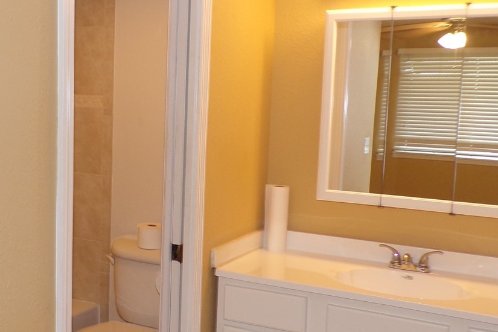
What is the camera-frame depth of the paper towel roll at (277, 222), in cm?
288.4
